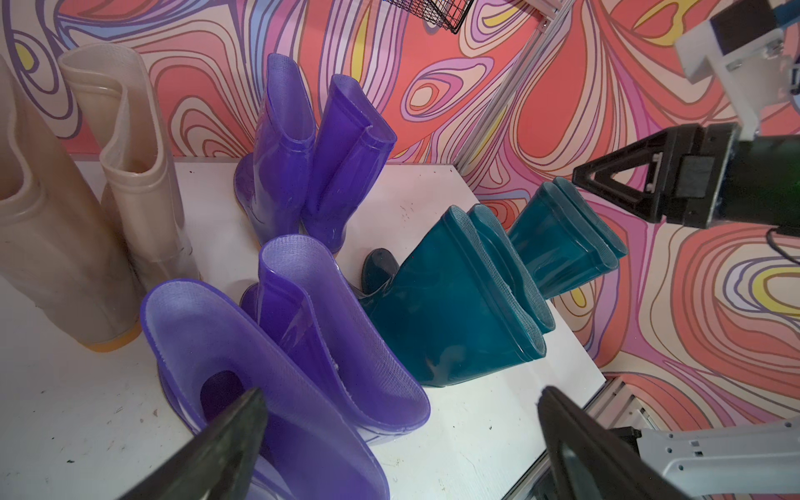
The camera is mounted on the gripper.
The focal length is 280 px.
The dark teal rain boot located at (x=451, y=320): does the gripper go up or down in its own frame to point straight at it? Down.
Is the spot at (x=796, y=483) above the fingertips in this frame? No.
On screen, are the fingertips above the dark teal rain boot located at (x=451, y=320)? No.
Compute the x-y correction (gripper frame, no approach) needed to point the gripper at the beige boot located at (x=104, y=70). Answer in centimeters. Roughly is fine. Left 25 cm; up 11 cm.
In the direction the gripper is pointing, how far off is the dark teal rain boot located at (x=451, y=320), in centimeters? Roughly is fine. 17 cm.
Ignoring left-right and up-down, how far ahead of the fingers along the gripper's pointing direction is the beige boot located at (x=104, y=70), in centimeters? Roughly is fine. 21 cm.
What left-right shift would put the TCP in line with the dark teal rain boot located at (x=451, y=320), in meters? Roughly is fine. Right 0.05 m.
